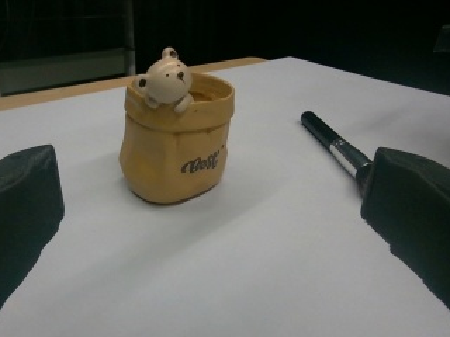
### What would you say the width of the cup is?
Just about 2.9 inches.

### I want the one farther from the camera, the cup or the brush handle.
Looks like the brush handle.

